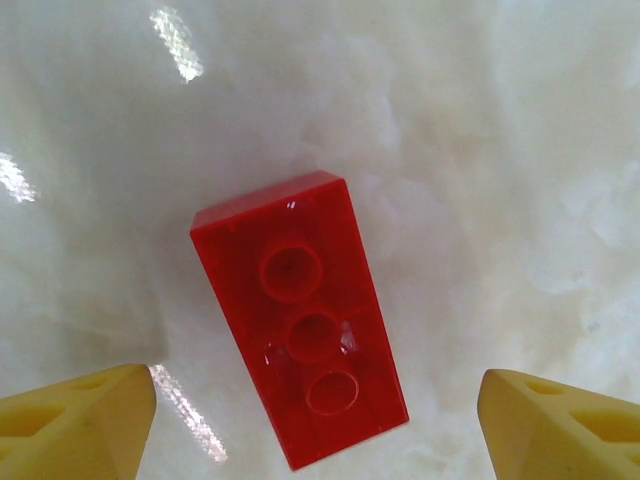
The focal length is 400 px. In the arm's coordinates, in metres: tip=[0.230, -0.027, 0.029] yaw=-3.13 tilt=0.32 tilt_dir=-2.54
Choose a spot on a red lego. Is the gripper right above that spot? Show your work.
Red lego: pixel (281, 250)
Where the gripper would land: (316, 386)
Gap right in the picture ≈ -0.008 m
Gap up in the picture ≈ 0.035 m
Picture right, in the arm's axes = (cos(yaw), sin(yaw)) = (cos(-3.13), sin(-3.13)) = (-1.000, -0.012)
Picture up, in the arm's axes = (-sin(yaw), cos(yaw)) = (0.012, -1.000)
Move = gap right × picture right + gap up × picture up = -0.008 × (-1.000, -0.012) + 0.035 × (0.012, -1.000) = (0.008, -0.035) m
Target = tip + move = (0.230, -0.027) + (0.008, -0.035) = (0.238, -0.062) m
Distance to move = √(0.008² + (-0.035)²) = 0.036 m
Lined up (within 0.02 m)? 0.036 ≥ 0.02, so no
